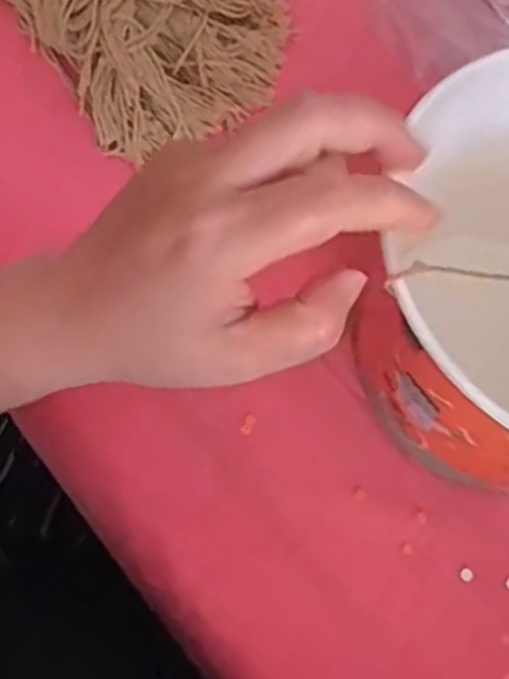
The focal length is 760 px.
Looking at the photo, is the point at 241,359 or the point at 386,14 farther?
the point at 386,14

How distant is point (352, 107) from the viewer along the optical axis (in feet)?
0.727

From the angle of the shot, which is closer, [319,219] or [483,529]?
[319,219]

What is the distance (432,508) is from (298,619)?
79mm

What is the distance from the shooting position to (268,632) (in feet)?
1.128

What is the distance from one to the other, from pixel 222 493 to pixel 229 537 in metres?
0.019

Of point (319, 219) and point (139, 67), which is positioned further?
point (139, 67)

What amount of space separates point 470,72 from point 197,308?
144 mm

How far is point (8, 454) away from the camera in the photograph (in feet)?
1.804

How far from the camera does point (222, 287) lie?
9.07 inches

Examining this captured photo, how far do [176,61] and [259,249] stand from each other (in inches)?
9.29

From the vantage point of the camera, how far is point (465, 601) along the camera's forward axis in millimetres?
350

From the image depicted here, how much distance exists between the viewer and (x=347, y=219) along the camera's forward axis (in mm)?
224

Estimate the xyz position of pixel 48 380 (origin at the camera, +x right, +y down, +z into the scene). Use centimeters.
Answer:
(-7.5, 1.4, 27.8)

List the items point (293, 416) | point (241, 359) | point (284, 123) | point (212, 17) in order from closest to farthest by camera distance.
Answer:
point (284, 123) → point (241, 359) → point (293, 416) → point (212, 17)

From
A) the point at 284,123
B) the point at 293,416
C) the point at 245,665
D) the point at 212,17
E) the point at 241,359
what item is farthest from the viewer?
the point at 212,17

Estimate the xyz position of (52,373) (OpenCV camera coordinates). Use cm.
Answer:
(-7.3, 1.2, 27.5)

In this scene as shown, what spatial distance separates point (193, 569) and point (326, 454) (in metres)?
0.081

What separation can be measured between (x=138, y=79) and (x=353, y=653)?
0.292 m

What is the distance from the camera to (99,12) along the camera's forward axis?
1.246 feet

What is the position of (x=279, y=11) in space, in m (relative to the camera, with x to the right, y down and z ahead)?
(0.015, -0.195, 0.438)

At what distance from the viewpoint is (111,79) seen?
15.36 inches

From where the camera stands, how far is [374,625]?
34.3 cm
